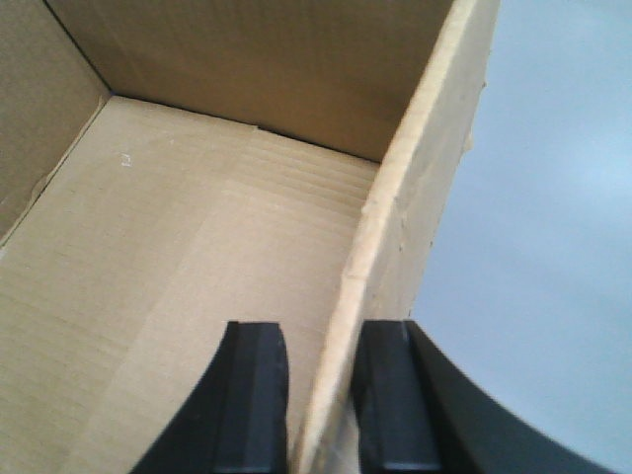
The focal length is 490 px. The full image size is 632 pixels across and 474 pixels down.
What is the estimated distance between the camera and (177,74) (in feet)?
1.108

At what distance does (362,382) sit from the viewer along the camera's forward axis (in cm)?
9.3

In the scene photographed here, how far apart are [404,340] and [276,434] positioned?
34 mm

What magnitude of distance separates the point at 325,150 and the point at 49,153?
0.649 ft

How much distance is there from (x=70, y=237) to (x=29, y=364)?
0.086 m

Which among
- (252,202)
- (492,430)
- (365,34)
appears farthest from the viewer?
(252,202)

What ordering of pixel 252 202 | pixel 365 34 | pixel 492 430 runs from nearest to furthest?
pixel 492 430
pixel 365 34
pixel 252 202

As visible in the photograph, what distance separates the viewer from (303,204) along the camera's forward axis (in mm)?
328

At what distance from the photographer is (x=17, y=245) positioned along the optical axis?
1.104ft

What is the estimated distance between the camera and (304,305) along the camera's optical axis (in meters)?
0.293

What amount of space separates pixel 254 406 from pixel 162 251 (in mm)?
258

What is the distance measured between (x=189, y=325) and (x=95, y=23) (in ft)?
0.663

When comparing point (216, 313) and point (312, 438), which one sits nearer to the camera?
point (312, 438)

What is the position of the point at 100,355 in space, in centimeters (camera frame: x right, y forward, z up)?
(-12.8, 29.4, -8.0)

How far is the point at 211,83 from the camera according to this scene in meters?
0.332

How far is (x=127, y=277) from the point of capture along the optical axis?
31.7 cm

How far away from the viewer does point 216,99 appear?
0.347 m

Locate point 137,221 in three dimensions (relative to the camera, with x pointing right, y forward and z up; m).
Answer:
(-0.122, 0.337, 0.000)

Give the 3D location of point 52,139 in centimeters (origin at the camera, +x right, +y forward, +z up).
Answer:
(-18.8, 35.4, 5.9)

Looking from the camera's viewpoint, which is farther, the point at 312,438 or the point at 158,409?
the point at 158,409

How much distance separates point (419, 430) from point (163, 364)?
23.3 cm

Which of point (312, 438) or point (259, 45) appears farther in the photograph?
point (259, 45)

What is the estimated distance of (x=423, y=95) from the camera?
0.111 meters
